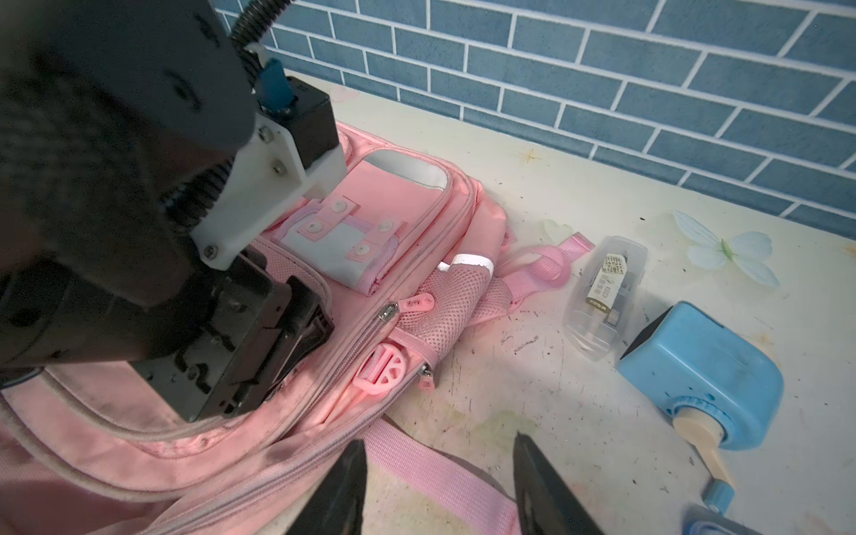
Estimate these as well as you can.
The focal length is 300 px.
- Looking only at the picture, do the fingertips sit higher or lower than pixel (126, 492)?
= higher
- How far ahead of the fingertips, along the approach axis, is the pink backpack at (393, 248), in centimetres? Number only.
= 17.2
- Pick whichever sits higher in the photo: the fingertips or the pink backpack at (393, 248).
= the pink backpack at (393, 248)
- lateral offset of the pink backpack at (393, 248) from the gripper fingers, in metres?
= left by 0.031
